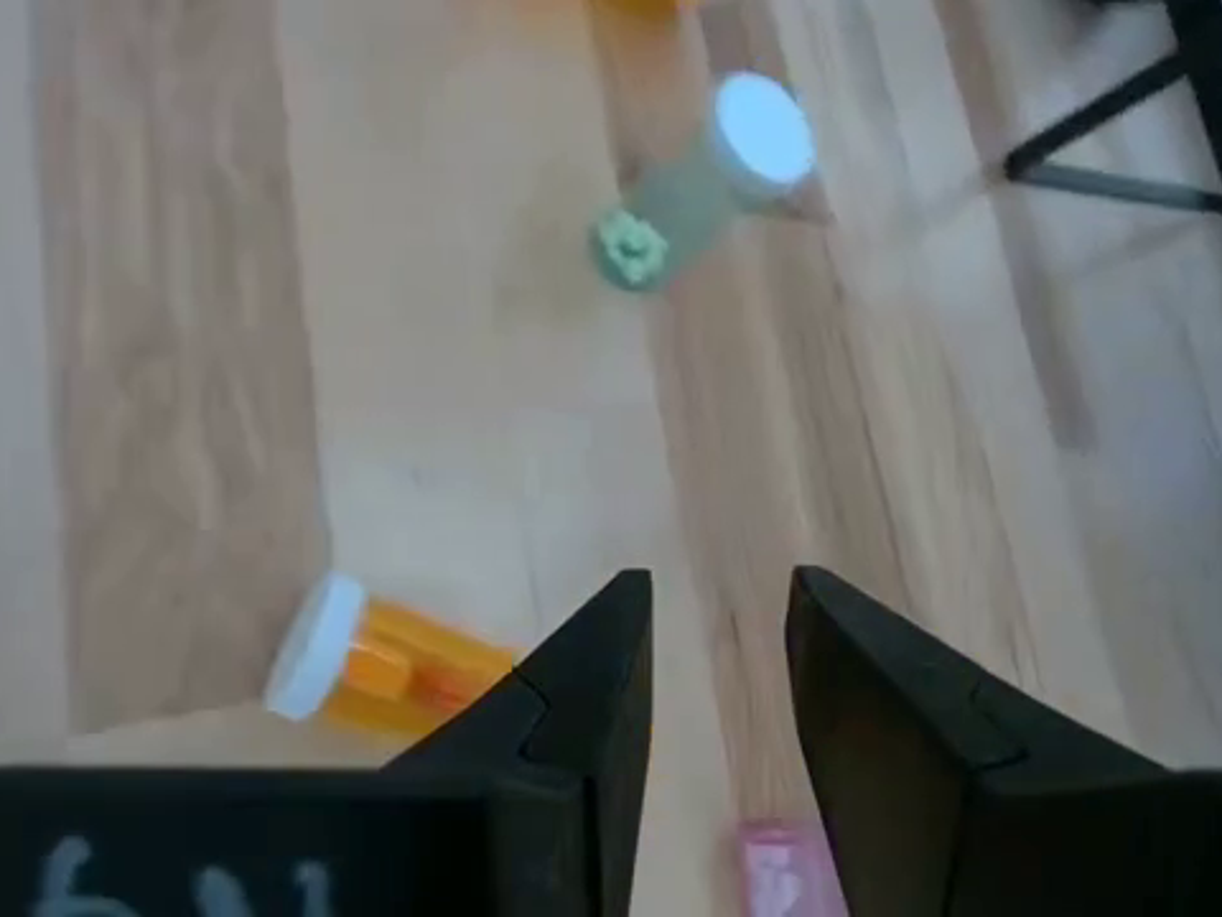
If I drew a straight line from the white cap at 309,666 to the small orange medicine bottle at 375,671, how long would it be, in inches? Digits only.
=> 0.6
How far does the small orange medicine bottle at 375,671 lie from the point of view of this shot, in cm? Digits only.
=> 15.6
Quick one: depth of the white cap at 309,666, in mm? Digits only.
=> 144
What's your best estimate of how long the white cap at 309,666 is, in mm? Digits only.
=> 27
